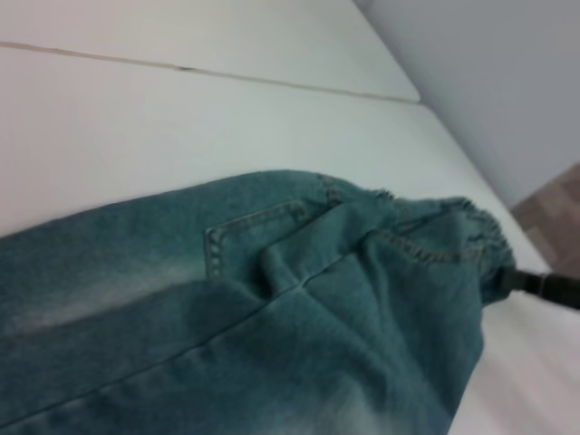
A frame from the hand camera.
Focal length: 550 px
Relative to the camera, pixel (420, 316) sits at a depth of 39.8 cm.
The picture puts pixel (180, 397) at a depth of 25.2 cm.
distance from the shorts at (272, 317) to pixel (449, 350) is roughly 15.3 cm
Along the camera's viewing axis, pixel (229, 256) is 32.9 cm out.
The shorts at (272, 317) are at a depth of 31.2 cm.
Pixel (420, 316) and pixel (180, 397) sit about 20.6 cm from each other.
